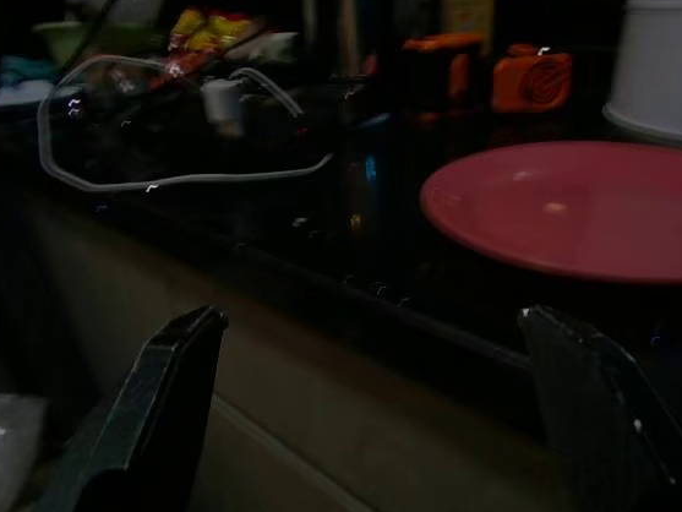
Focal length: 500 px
Relative to the camera, the point at [80, 159] sits at a depth of 57.4 centimetres.
The distance from the camera to the point at [52, 339] is 90.7 centimetres.
The distance of the point at [233, 410] from the point at [247, 444] is about 4.3 centimetres.
Relative to the camera, the point at [164, 341] sits at a depth of 8.3 centimetres.
